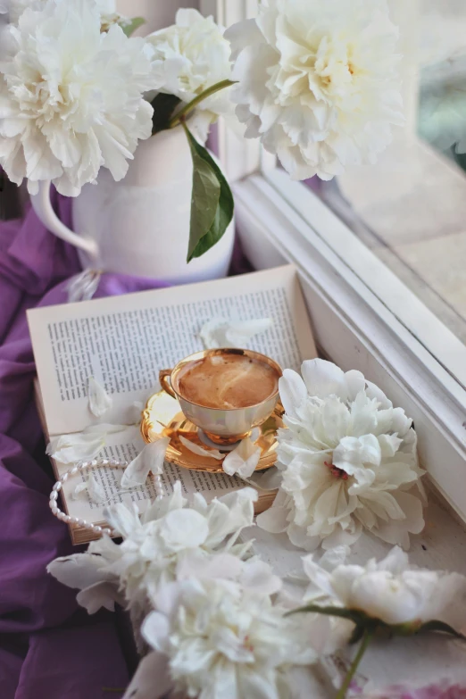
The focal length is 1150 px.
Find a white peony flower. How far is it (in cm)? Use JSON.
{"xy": [158, 545], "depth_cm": 68.8}
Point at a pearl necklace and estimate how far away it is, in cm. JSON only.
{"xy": [85, 468], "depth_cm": 83.2}
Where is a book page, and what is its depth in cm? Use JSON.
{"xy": [153, 340], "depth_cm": 92.0}
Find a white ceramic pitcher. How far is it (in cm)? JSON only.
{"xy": [140, 218], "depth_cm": 93.1}
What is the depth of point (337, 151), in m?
0.767
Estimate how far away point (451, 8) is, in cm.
85.1
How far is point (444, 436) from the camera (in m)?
0.781
